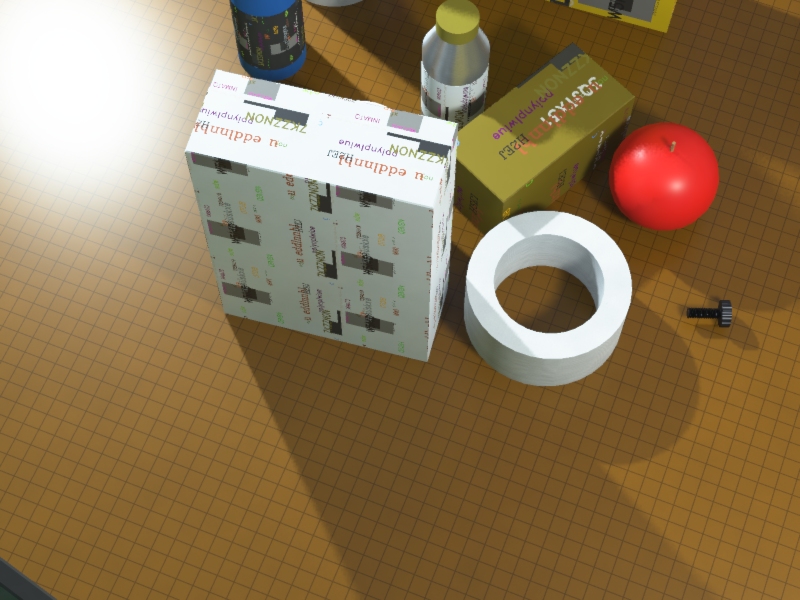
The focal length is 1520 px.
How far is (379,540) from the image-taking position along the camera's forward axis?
100.9cm

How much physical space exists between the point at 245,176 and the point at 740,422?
39.3 centimetres

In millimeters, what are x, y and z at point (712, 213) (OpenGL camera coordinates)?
(230, 64, -1117)

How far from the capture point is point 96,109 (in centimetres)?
115.6

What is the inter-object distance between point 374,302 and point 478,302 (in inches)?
3.05

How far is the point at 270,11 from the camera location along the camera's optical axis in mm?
1089

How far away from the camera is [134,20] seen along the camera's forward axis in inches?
46.93

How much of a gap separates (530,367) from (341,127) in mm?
239

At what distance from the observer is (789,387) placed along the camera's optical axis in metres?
1.057

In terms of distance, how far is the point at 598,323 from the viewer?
1.025 m

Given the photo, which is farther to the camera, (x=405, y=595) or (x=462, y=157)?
(x=462, y=157)

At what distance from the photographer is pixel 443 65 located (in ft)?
3.488

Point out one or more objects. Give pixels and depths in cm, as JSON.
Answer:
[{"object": "bottle", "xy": [455, 65], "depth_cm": 106.1}]

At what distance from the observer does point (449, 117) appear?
1115mm

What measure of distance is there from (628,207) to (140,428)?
374mm

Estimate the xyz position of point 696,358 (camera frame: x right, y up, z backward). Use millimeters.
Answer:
(208, -41, -1066)

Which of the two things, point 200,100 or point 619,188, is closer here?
point 619,188
